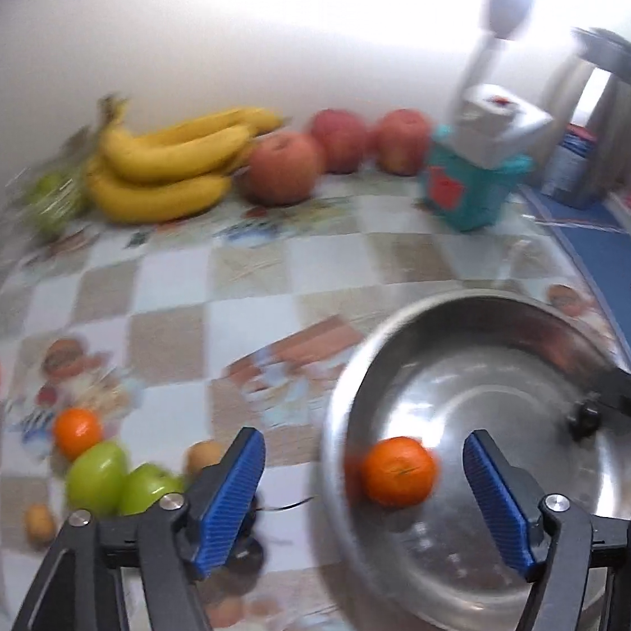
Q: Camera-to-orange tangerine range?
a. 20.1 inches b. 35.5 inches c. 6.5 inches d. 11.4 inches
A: c
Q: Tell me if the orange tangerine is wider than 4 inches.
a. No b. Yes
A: a
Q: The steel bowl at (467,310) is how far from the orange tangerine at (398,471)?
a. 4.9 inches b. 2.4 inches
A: a
